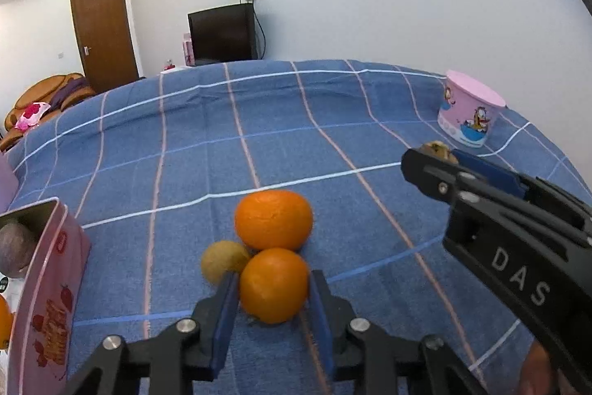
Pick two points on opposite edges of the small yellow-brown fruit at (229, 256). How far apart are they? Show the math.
Physical size ≈ 2.9 cm
Edge pixels: (201, 270), (247, 248)
Size in the image = √((247 - 201)² + (270 - 248)²) = 51 px
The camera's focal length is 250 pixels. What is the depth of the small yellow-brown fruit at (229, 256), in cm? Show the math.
Depth = focal length · physical size / size in the image = 250 · 2.9 / 51 = 14.2 cm
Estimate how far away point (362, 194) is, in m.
0.20
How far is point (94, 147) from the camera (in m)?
0.26
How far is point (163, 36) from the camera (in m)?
2.21
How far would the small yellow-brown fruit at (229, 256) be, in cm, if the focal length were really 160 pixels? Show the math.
Depth = focal length · physical size / size in the image = 160 · 2.9 / 51 = 9.1 cm
